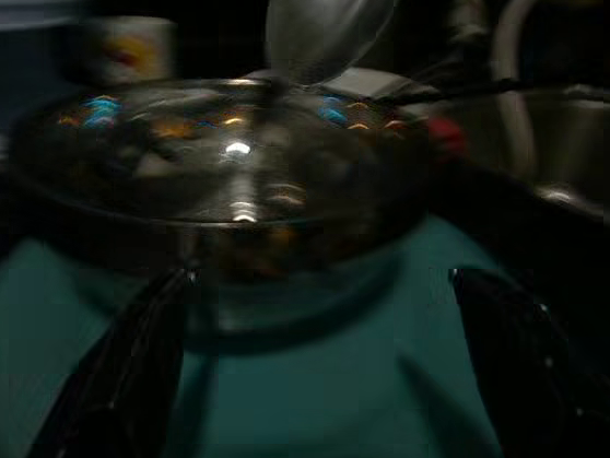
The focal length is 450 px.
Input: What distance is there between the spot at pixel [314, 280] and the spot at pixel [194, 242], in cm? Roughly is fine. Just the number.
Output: 4
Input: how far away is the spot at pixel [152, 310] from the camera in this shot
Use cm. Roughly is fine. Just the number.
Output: 9
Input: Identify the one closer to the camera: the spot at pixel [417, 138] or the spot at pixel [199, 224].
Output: spot at pixel [199, 224]
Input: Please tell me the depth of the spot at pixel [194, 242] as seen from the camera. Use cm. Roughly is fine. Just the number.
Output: 11
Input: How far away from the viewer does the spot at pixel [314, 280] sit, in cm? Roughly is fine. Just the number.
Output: 13
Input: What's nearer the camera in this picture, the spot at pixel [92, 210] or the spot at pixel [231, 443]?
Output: spot at pixel [92, 210]
